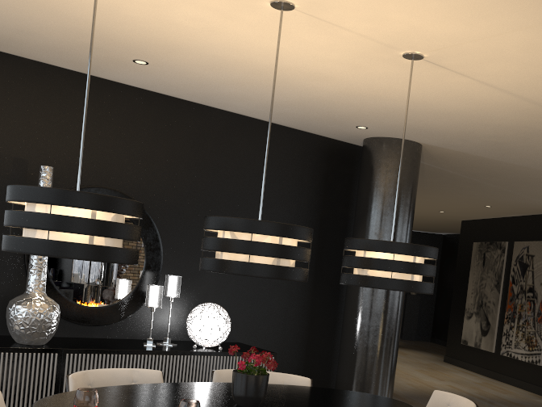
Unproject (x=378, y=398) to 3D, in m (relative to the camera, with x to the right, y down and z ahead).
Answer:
(0.63, 1.14, 4.05)

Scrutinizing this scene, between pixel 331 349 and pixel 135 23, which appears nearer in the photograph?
pixel 135 23

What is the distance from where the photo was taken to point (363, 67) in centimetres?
448

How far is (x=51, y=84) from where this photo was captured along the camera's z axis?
543 centimetres

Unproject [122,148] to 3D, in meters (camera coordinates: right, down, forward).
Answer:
(-1.14, -0.41, 5.72)

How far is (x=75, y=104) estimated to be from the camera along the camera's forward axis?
5523 millimetres

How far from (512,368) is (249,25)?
873 centimetres

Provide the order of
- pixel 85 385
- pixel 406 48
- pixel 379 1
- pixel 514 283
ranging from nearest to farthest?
1. pixel 379 1
2. pixel 85 385
3. pixel 406 48
4. pixel 514 283

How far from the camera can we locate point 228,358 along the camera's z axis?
5.51 meters

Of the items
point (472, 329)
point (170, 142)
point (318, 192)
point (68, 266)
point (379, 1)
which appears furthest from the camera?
point (472, 329)

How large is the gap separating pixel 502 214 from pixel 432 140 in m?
5.77

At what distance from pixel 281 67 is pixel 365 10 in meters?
1.22

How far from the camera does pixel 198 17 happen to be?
3984 millimetres

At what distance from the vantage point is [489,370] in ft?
38.0

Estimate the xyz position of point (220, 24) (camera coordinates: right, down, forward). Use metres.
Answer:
(-0.27, -0.95, 4.05)

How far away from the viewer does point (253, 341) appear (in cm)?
636

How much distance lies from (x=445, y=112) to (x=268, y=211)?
189cm

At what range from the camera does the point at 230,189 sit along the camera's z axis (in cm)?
625

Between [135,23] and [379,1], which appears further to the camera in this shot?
[135,23]

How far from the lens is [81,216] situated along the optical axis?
2.85 metres

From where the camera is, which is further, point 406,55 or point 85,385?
point 406,55

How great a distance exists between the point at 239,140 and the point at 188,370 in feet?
6.80

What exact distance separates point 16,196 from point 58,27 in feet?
6.49
